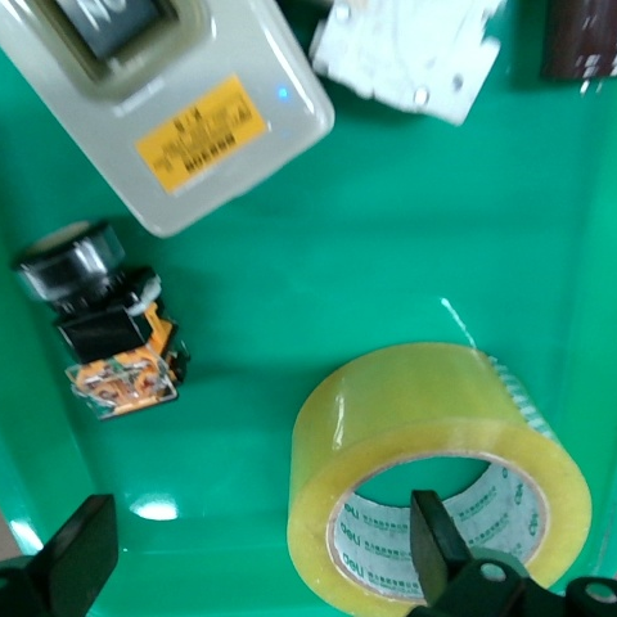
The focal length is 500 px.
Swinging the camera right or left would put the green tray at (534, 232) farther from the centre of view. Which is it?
Left
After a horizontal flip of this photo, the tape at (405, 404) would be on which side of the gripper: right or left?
Left
